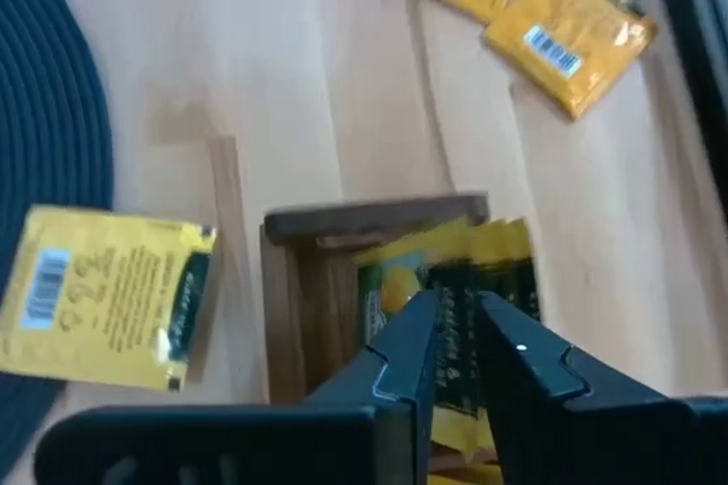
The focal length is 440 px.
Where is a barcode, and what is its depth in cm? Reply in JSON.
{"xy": [553, 53], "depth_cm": 21.6}
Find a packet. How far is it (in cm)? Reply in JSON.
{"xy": [97, 314], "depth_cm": 16.6}
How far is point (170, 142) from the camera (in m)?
0.19
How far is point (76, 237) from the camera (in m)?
0.17
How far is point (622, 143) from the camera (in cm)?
21.9
